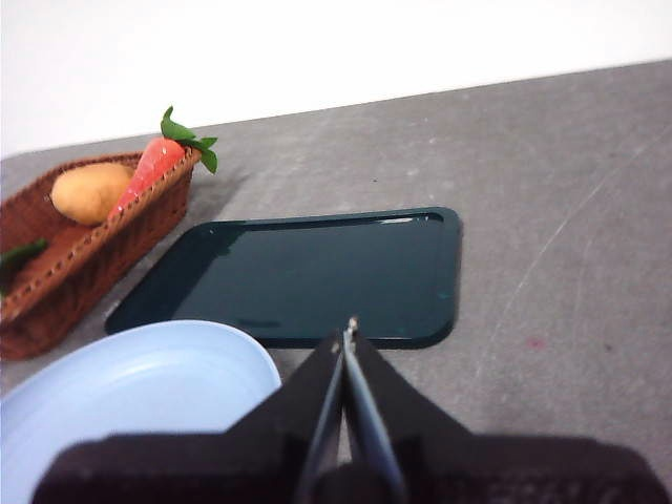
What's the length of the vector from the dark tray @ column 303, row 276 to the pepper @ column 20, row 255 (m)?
0.300 m
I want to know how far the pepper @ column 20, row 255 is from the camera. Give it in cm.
46.5 cm
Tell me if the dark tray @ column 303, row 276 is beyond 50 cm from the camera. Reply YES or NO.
NO
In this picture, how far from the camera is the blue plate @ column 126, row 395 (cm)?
31.1 cm
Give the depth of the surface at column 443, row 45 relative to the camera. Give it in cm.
65.7 cm
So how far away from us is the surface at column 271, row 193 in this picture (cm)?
52.2 cm
